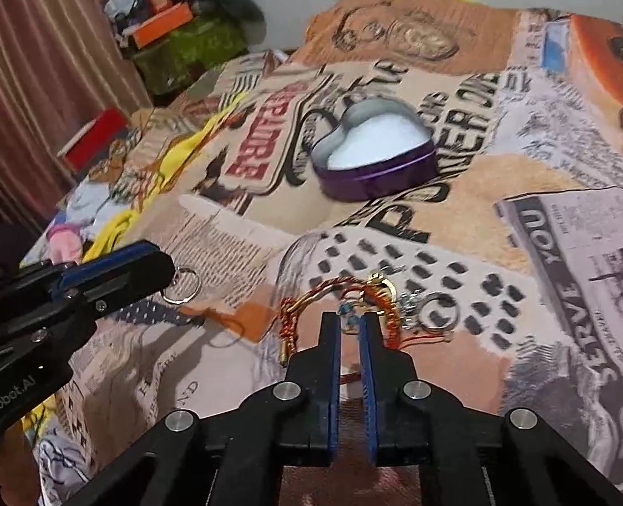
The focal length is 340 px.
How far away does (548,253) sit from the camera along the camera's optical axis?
0.170m

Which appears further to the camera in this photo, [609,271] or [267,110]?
[267,110]

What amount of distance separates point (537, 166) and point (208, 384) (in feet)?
0.846

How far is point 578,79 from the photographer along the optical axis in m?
0.385

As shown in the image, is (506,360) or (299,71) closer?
(506,360)

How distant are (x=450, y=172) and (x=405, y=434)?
220 millimetres

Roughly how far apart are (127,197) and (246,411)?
0.792 m

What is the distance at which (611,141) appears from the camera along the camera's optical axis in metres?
0.240

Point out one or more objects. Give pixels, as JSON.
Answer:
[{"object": "red-and-gold thread bracelet", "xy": [294, 309]}, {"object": "silver ring", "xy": [440, 314]}]

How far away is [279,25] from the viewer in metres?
1.452

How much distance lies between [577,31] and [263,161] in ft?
2.136

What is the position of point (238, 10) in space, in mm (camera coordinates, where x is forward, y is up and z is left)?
(1354, 1179, 391)

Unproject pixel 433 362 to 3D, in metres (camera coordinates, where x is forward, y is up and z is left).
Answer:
(0.146, -0.051, -0.056)

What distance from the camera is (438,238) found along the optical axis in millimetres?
193

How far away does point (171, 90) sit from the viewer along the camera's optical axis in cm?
152.2

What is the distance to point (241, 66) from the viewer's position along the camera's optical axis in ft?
3.317

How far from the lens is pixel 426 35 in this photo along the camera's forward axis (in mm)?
493

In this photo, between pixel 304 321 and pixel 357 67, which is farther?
pixel 357 67
